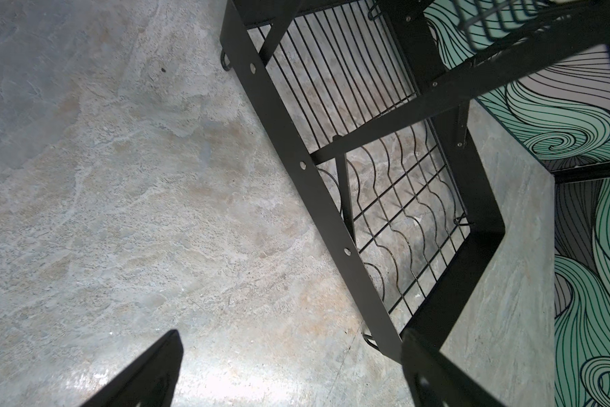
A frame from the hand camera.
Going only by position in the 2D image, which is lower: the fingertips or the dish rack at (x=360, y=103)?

The fingertips.

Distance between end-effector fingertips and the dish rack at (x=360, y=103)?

~12.3 in.

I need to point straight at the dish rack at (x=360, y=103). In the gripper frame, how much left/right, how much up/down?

3.9 in right, 2.5 in up.

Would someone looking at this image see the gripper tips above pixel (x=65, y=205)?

No.

